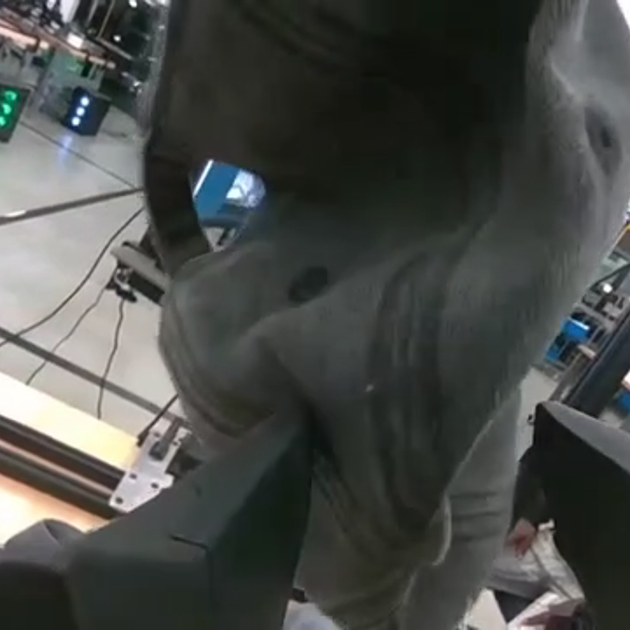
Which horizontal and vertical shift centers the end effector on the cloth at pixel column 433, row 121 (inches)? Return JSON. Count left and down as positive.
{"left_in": -0.1, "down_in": -2.1}
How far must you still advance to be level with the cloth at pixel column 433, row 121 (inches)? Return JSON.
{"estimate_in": 0.7}
